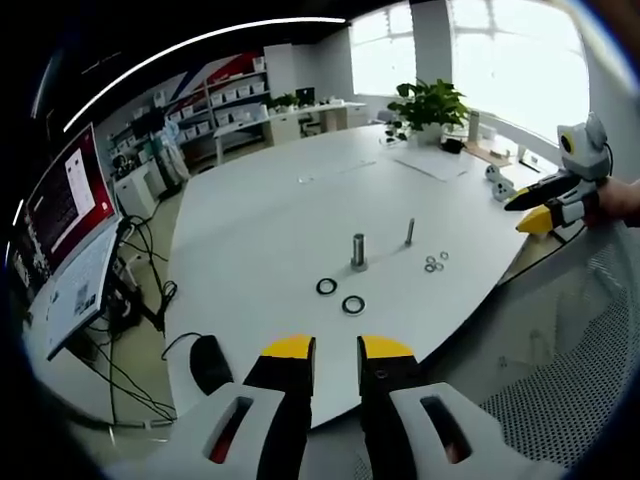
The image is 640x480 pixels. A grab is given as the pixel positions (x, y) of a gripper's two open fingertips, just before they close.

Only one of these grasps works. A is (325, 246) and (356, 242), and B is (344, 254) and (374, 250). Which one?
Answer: B

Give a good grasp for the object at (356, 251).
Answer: [[342, 252], [375, 248]]

